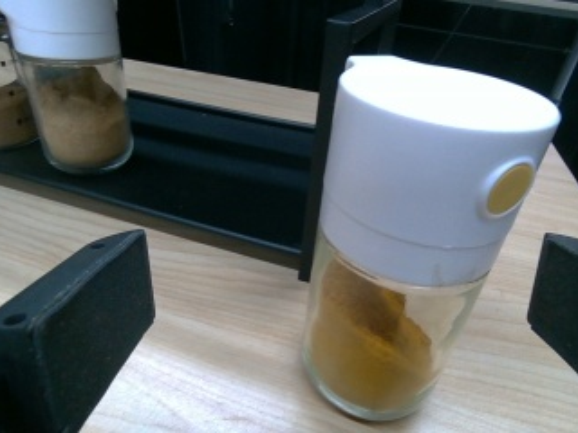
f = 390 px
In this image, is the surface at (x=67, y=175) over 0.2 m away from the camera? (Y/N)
Y
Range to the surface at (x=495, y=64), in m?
roughly 1.563 m
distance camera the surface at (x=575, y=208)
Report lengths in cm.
roughly 29.2 cm
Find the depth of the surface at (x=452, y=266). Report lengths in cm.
roughly 10.5 cm
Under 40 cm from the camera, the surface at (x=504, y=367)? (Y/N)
Y
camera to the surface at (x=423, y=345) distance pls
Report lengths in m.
roughly 0.122 m
